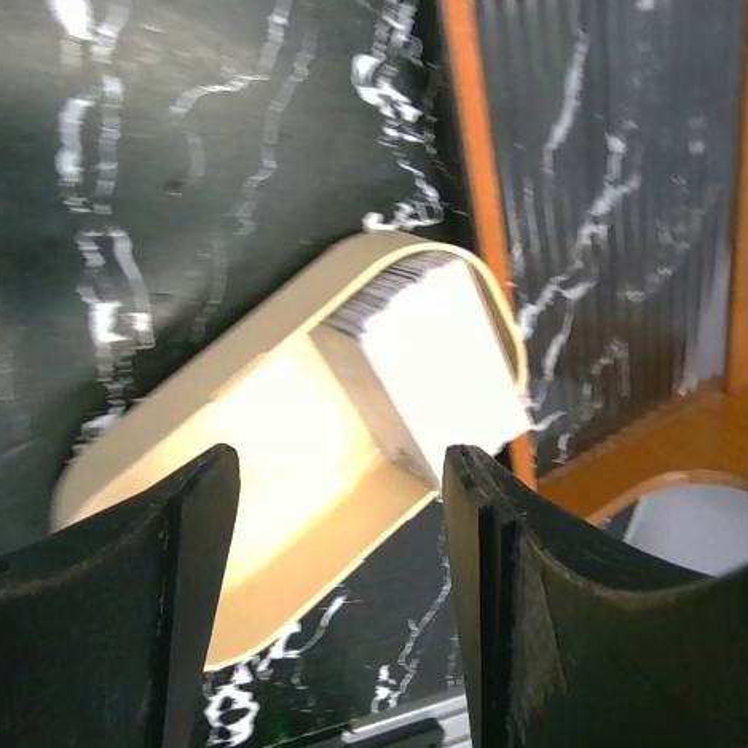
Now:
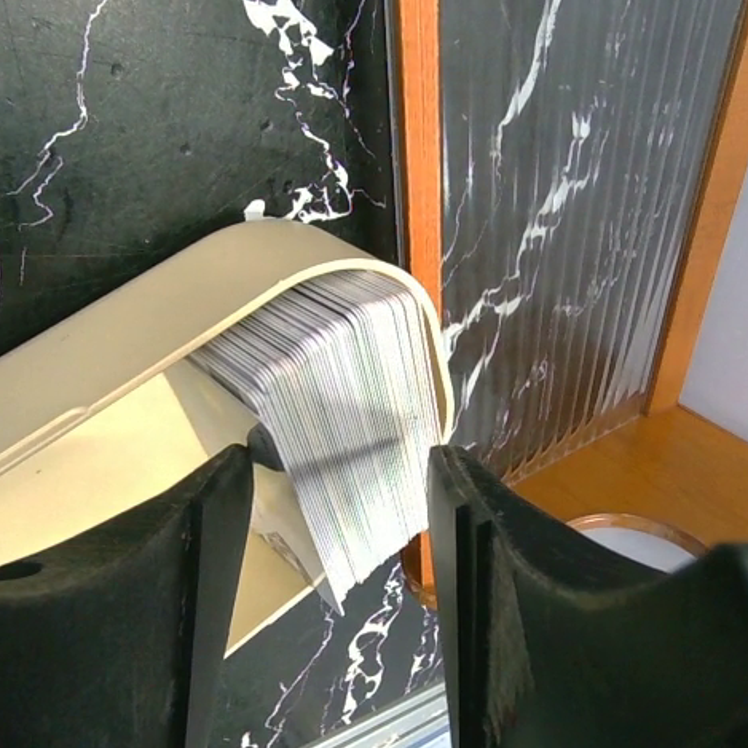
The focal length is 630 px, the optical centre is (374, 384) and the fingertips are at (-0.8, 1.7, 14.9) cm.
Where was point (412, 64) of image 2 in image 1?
[470, 112]
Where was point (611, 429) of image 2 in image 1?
[693, 405]
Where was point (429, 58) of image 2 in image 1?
[482, 106]
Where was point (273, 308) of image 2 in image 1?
[374, 284]
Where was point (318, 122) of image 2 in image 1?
[414, 158]
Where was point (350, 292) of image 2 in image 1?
[420, 265]
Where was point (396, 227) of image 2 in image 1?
[473, 229]
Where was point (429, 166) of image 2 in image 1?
[493, 182]
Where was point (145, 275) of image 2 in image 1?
[306, 266]
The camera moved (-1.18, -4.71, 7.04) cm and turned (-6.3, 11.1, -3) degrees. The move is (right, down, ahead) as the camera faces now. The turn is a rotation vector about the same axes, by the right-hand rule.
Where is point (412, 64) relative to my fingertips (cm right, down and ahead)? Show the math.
Match in image 1: (470, 112)
Lens distortion: small
Without the rotation = (470, 112) rotated by (6.3, -11.1, 3) degrees = (366, 32)
Parallax in x = 366 - 412 = -46 px
Pixels from centre = 366 - 374 = -8 px
Depth = (focal length * move right - pixels from centre * move ahead) / parallax = (630 * (-1.18) - (-8) * 7.04) / (-46) = (-743.4 - (-56.32)) / (-46) = -687.08 / (-46) = 14.9 cm
Right of the camera = (x - centre x) * depth / focal length = (412 - 374) * 14.9 / 630 = 0.9 cm
Down from the camera = (y - centre y) * depth / focal length = (64 - 384) * 14.9 / 630 = -7.6 cm
From the fingertips = (right, down, depth) - fingertips = (0.9, -7.6, 14.9) - (-0.8, 1.7, 14.9) = (1.7, -9.3, 0.0) cm
If I closed now, would that point be between the fingertips? no
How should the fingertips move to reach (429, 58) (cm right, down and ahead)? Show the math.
Match in image 1: (482, 106)
Lens distortion: small
Without the rotation = (482, 106) rotated by (6.3, -11.1, 3) degrees = (378, 27)
Parallax in x = 378 - 429 = -51 px
Pixels from centre = 378 - 374 = 4 px
Depth = (focal length * move right - pixels from centre * move ahead) / parallax = (630 * (-1.18) - 4 * 7.04) / (-51) = (-743.4 - 28.16) / (-51) = -771.56 / (-51) = 15.1 cm
Right of the camera = (x - centre x) * depth / focal length = (429 - 374) * 15.1 / 630 = 1.3 cm
Down from the camera = (y - centre y) * depth / focal length = (58 - 384) * 15.1 / 630 = -7.8 cm
From the fingertips = (right, down, depth) - fingertips = (1.3, -7.8, 15.1) - (-0.8, 1.7, 14.9) = (2.1, -9.5, 0.2) cm
If I closed now, would that point be between the fingertips? no
